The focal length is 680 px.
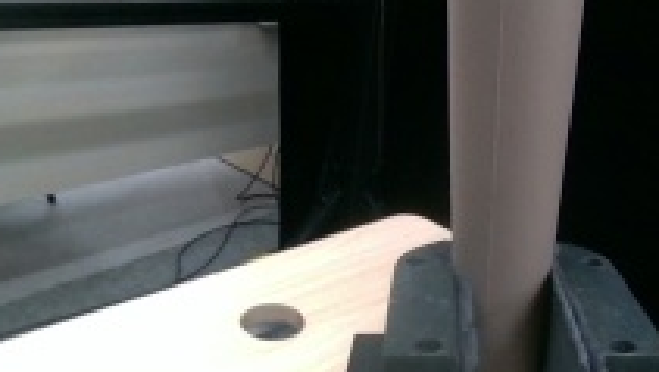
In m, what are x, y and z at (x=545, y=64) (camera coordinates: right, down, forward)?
(0.024, -0.014, 0.076)

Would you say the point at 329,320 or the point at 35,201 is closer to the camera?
the point at 329,320

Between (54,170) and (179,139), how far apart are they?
325 mm

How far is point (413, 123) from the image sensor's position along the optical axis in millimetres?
1630

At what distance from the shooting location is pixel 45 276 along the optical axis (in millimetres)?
1783

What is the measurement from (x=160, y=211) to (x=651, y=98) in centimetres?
147.9

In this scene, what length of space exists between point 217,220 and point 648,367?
2.111 metres

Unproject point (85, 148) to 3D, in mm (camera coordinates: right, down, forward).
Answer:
(-551, -80, 1684)

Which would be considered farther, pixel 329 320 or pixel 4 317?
pixel 4 317

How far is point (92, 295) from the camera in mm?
1728

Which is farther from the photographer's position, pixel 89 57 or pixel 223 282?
pixel 89 57

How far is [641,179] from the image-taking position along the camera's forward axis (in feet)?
4.064

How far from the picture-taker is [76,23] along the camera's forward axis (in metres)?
1.114

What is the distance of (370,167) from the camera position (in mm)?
1706

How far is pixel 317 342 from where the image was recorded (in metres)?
0.526

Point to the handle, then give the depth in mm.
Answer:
(516, 117), 78 mm

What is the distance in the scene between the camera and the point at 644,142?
1.221 meters

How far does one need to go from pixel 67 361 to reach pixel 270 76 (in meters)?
1.580
